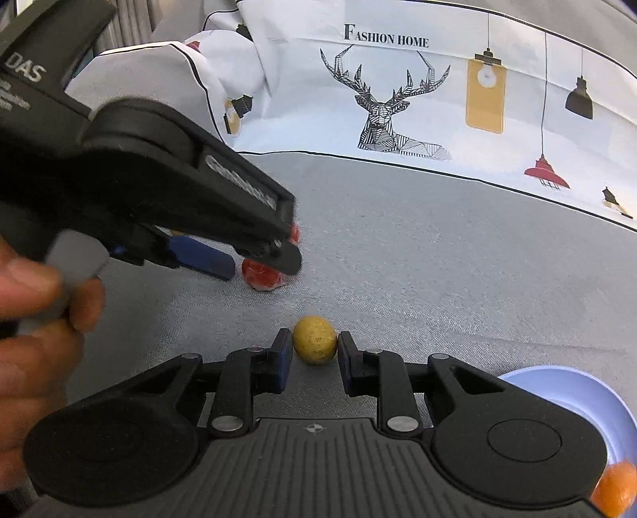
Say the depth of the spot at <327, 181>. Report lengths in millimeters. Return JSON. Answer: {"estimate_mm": 307}
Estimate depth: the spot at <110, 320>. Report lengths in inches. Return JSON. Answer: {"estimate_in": 7.6}
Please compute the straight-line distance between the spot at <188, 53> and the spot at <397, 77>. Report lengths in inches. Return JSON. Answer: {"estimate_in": 11.4}
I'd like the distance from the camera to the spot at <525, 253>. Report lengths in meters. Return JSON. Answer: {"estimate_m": 0.224}
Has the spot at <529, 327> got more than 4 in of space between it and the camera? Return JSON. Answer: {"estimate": true}
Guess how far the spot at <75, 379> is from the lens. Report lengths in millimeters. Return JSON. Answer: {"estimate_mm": 157}
